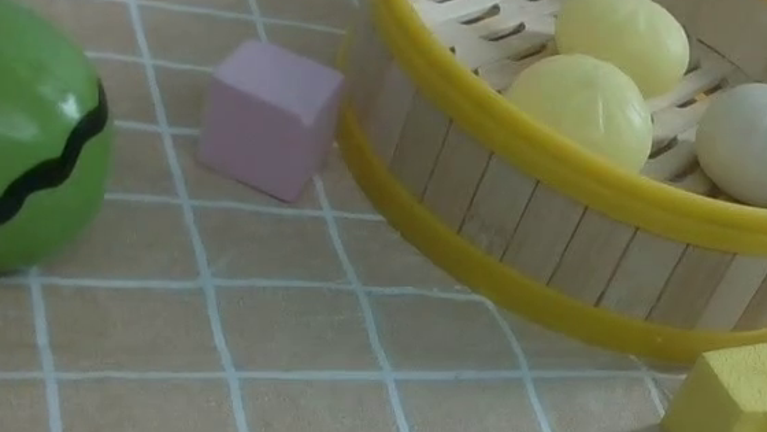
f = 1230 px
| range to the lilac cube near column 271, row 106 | 40.2 cm |
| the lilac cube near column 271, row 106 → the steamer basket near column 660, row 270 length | 13.8 cm |
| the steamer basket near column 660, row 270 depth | 41.4 cm |
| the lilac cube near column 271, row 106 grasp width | 4.4 cm |
